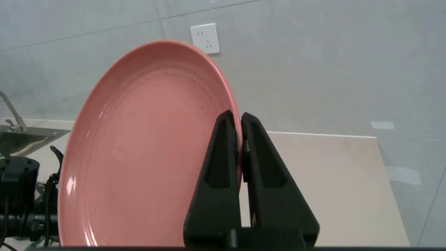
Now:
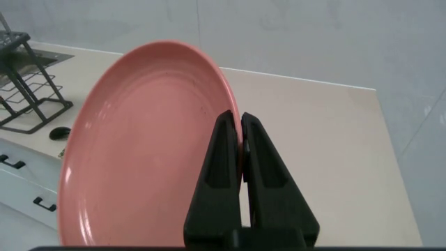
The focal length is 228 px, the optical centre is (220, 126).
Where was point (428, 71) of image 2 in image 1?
[435, 109]
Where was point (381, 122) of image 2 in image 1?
[386, 182]
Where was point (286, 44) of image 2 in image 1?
[266, 97]
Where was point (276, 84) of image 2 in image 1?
hidden
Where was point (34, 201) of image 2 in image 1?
out of view
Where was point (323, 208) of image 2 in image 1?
out of view
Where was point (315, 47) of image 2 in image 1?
[297, 97]
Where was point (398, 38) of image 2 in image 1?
[388, 78]
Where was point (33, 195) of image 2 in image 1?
out of view
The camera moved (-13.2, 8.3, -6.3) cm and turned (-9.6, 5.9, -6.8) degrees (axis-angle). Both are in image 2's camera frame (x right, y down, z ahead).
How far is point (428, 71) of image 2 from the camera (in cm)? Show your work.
In image 1: (435, 109)
Lens distortion: too large to triangulate
Estimated depth ≈ 65.0 cm
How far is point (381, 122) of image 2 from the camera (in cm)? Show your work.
In image 1: (386, 182)
Lens distortion: small
Without the rotation = (386, 182) rotated by (9.6, -5.9, 6.8) degrees = (343, 157)
Parallax in x = 343 − 381 = -38 px
Pixels from centre = 343 − 220 = 123 px
Depth = (focal length × move right − pixels from centre × move ahead) ÷ parallax = (228 × (-13.2) − 123 × (-6.3)) ÷ (-38) = (-3009.6 − (-774.9)) ÷ (-38) = -2234.7 ÷ (-38) = 58.8 cm
